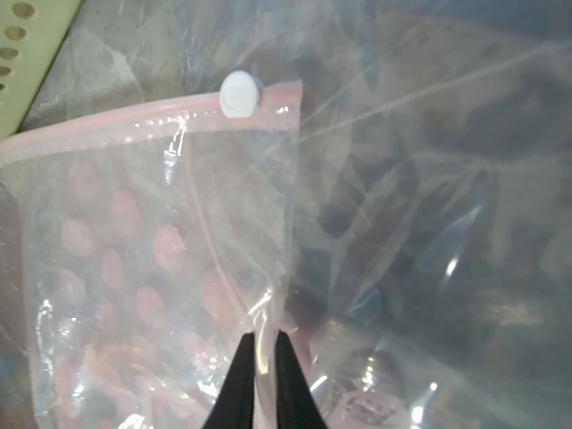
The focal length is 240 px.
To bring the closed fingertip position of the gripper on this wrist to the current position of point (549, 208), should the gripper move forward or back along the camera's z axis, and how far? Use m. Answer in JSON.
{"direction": "back", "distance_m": 0.024}

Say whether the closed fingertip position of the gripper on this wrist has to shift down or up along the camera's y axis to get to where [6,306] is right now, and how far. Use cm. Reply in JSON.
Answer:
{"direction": "down", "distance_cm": 5.7}

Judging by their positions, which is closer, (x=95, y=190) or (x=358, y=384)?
(x=358, y=384)

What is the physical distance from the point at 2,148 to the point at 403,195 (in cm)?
27.8

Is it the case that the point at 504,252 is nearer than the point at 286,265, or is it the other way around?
the point at 504,252

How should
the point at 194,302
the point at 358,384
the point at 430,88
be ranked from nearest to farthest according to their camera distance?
the point at 430,88
the point at 358,384
the point at 194,302

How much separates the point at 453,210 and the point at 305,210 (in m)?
0.05

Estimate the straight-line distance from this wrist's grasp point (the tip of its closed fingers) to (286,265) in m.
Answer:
0.03

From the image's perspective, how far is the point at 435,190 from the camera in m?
0.08

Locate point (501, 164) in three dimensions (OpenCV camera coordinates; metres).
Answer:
(0.060, -0.013, 0.073)

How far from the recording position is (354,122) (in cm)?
8.4

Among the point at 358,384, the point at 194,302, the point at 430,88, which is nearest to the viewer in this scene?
the point at 430,88

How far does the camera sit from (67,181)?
150 mm

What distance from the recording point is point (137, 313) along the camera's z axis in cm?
14.3

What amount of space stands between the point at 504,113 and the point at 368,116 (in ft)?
0.11

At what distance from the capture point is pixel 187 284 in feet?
0.41

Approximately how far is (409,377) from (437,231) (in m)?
0.05

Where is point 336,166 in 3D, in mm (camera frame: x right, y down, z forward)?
(18, -16, 89)

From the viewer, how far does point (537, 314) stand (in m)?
0.08

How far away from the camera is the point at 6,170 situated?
184mm

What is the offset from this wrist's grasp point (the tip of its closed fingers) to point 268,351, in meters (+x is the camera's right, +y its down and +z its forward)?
(0.000, 0.011, 0.017)

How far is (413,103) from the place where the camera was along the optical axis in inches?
3.05

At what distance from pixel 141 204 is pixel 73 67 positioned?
0.09 metres

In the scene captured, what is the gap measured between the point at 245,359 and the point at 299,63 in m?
0.10

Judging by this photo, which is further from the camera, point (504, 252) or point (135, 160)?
point (135, 160)

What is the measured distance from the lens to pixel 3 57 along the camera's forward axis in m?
0.12

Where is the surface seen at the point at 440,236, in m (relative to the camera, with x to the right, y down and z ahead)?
(0.049, 0.006, 0.083)
